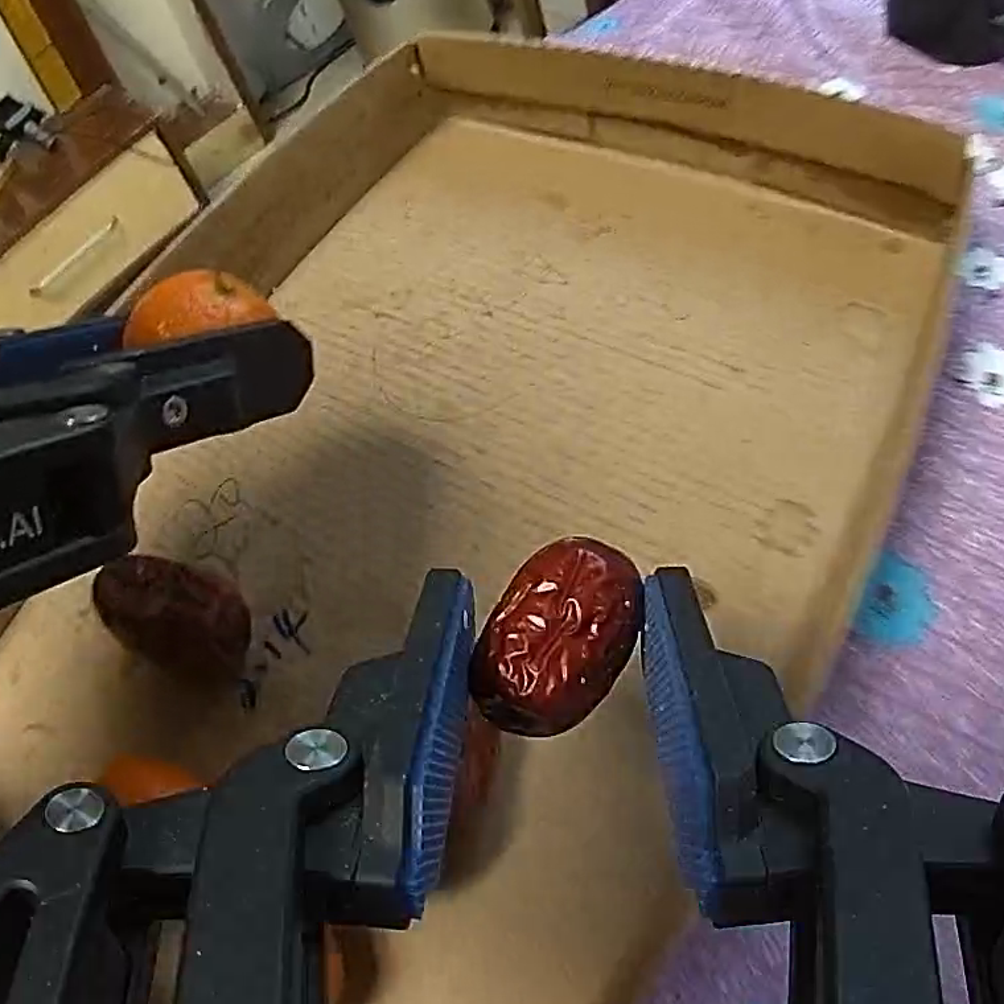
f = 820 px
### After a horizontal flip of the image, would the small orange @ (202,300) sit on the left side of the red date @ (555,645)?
No.

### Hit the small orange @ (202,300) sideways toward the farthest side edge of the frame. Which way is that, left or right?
Right.

